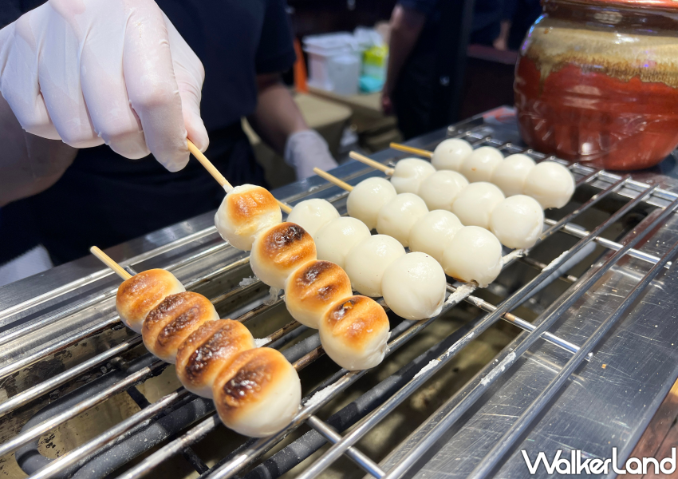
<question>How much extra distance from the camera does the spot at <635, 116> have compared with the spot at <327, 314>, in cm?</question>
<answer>17.3</answer>
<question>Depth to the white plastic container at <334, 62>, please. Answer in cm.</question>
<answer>131.4</answer>
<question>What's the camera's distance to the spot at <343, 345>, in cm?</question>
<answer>28.4</answer>
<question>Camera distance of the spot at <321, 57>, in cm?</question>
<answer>134.1</answer>
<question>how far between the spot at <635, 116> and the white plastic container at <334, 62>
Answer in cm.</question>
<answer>95.5</answer>
